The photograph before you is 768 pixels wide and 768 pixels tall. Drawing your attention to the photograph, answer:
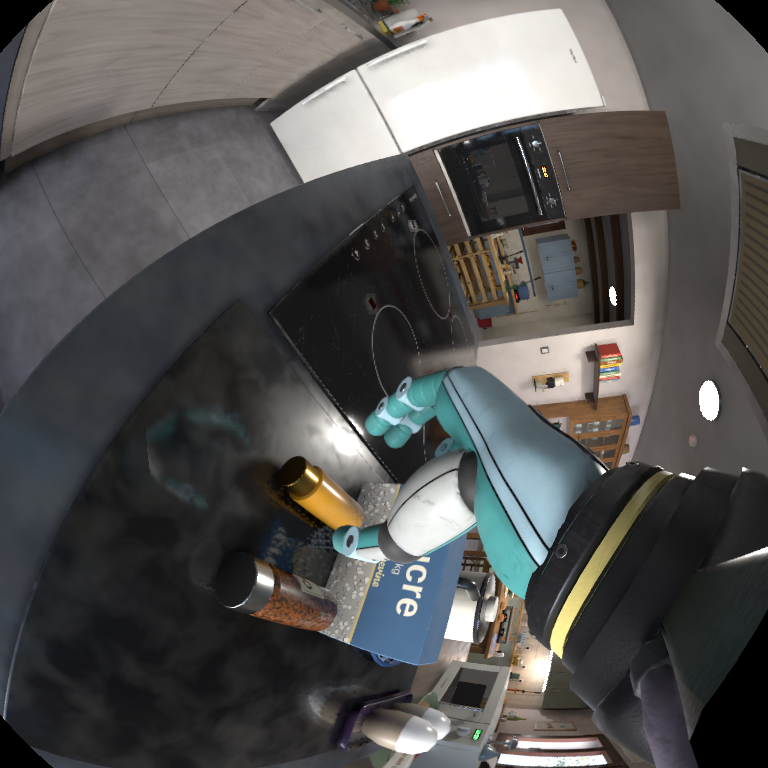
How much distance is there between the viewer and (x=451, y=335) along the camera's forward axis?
698 millimetres

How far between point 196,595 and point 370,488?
20.8cm

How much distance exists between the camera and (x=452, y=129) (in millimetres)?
1167

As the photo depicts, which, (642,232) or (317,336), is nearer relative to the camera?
(317,336)

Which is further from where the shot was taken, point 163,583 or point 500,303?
point 500,303

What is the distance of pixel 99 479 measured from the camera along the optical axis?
108 mm

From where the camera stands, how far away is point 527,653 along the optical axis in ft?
9.932

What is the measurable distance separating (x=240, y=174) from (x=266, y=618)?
175.9cm

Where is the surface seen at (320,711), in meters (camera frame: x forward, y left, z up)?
(0.187, 0.069, -0.354)

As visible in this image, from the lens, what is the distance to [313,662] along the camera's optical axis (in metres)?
0.205

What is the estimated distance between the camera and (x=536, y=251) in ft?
15.882

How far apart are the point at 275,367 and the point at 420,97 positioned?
1701 millimetres

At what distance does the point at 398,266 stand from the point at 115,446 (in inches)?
18.02

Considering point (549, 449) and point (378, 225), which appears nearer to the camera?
point (549, 449)

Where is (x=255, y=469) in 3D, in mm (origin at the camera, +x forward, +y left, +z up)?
(207, 95, -64)

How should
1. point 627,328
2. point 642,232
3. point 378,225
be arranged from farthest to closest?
point 627,328 > point 642,232 > point 378,225

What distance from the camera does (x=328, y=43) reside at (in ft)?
2.550

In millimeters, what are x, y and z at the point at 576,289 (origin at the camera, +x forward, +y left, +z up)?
(4785, -3631, 1782)

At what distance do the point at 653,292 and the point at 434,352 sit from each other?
8.976 ft

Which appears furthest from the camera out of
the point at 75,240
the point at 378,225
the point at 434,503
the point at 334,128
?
the point at 334,128

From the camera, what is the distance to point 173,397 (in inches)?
6.23

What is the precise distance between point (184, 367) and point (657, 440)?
394.2 centimetres

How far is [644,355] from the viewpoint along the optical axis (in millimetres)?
2313
